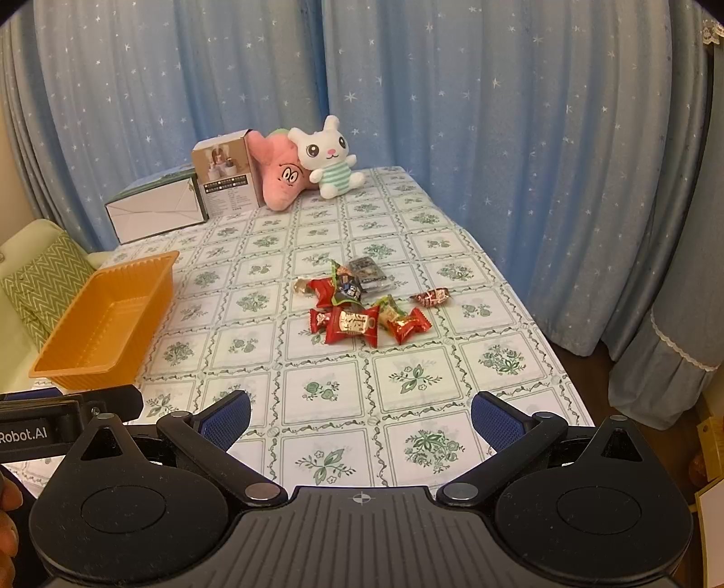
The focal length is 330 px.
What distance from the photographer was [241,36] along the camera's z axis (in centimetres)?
70.3

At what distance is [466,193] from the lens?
0.986 m

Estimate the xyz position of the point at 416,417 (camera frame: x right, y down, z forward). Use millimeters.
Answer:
(55, 103, 321)

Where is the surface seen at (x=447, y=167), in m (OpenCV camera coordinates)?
(0.266, -0.445, 0.941)

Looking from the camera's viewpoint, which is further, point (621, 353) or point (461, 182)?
point (621, 353)

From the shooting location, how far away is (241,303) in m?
0.491

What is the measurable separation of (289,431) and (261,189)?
64.9 cm

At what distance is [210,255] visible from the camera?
0.614 m

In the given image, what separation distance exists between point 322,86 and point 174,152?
0.570 meters

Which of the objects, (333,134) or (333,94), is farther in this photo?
(333,94)

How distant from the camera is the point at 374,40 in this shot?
0.661 m

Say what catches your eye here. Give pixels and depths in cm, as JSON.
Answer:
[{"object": "orange tray", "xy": [106, 324], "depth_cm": 48.9}]

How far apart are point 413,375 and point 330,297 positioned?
0.160 meters

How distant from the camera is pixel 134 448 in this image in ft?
0.202

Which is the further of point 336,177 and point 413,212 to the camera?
point 336,177

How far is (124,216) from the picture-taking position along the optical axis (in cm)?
69.1

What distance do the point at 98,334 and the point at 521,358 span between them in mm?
660

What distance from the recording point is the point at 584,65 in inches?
24.06
